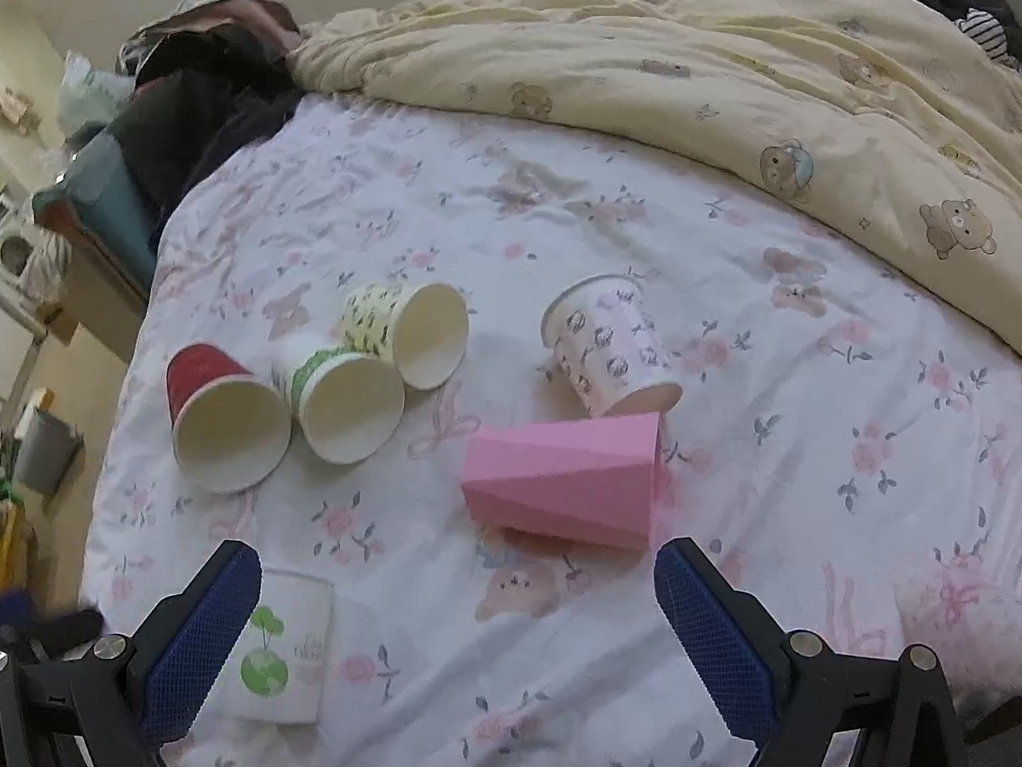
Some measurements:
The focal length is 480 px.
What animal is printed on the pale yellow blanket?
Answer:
The pale yellow blanket has cartoon bears printed on it.
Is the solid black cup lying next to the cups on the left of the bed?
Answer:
There is no solid black cup there; the solid-coloured cup on the left is red on the outside.
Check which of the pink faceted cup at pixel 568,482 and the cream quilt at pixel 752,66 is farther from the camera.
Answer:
cream quilt
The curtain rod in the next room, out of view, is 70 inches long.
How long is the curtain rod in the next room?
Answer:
70 inches
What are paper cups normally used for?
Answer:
They are normally used for holding drinks.
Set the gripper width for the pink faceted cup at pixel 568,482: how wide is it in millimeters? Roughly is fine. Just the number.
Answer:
58
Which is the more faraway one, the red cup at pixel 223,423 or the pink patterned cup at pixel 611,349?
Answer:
red cup
